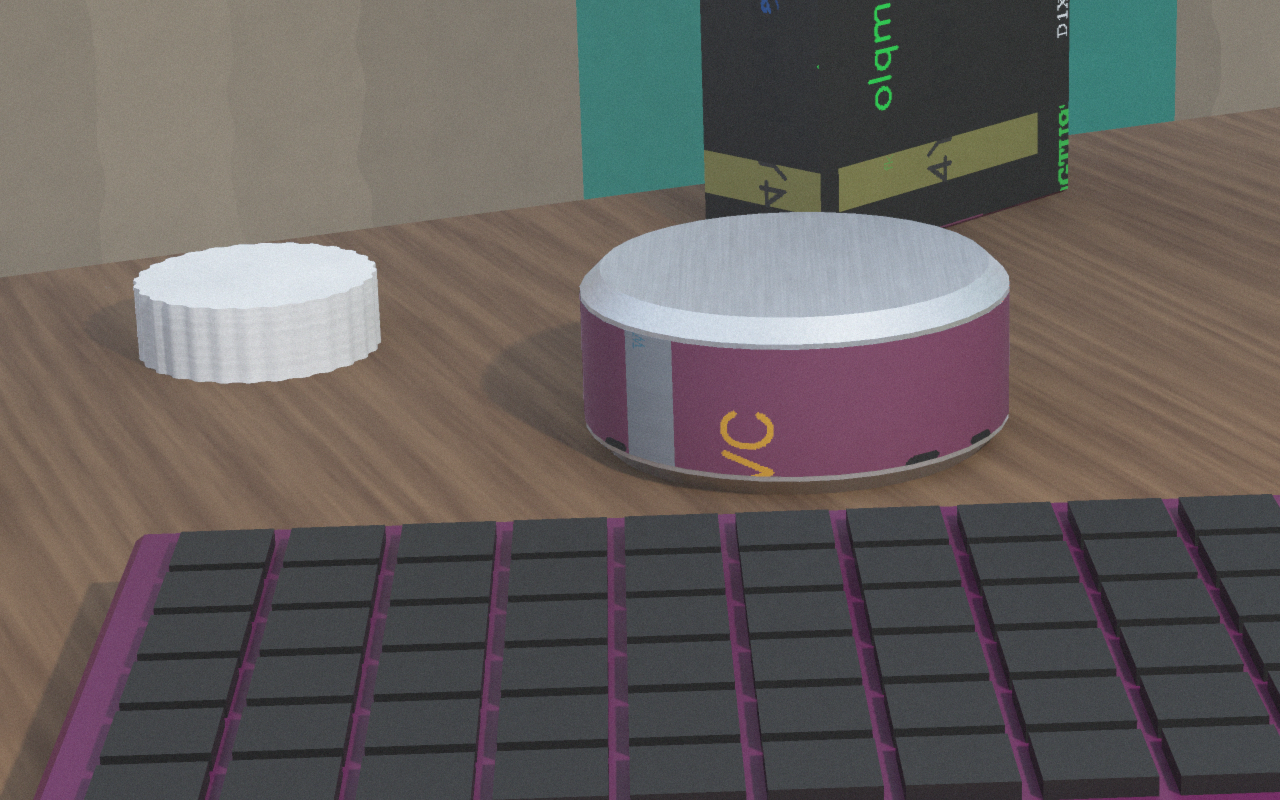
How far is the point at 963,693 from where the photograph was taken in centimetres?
46.2

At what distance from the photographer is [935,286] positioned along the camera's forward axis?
60.1 centimetres

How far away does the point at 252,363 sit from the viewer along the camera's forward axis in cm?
67.2

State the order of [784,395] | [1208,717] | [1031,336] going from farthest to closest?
1. [1031,336]
2. [784,395]
3. [1208,717]

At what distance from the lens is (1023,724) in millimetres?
454

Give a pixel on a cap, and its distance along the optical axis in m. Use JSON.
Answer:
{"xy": [257, 312], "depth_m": 0.669}

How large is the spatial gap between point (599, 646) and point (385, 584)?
0.169 feet

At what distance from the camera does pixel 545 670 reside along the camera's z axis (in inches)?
18.71

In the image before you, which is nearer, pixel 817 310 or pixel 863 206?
pixel 817 310

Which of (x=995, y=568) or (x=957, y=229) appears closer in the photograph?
(x=995, y=568)

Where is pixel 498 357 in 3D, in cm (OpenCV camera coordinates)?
(-3.1, -0.9, 68.5)

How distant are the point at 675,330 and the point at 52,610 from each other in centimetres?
12.7

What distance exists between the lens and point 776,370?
1.916 ft

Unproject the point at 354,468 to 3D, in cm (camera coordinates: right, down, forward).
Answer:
(-5.6, 1.3, 61.8)

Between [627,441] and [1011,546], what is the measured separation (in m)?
0.109

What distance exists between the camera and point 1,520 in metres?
0.596

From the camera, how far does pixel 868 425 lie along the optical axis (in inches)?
23.18

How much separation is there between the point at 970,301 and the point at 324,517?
0.129m
